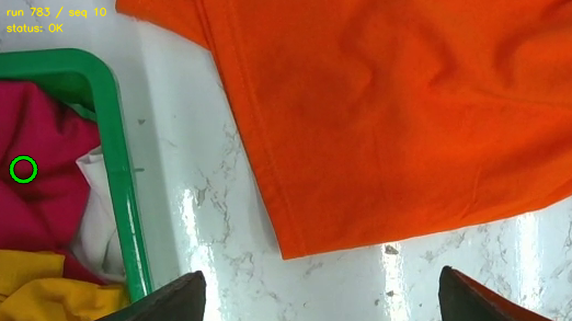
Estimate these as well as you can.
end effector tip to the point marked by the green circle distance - 19.2cm.
